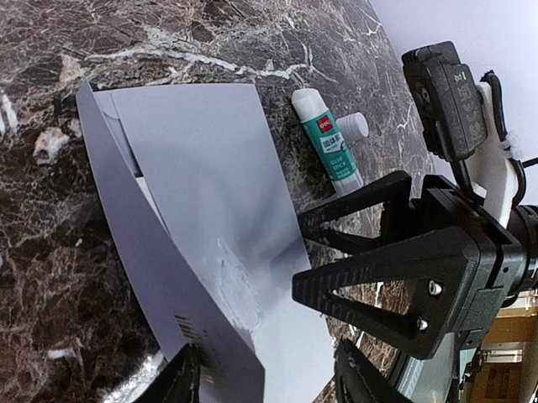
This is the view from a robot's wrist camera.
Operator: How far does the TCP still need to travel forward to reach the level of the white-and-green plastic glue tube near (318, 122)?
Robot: 0.137 m
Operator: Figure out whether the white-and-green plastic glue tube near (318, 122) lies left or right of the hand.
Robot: Right
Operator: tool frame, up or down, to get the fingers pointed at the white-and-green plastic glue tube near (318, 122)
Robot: Up
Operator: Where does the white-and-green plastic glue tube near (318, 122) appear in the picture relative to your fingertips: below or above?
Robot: Above
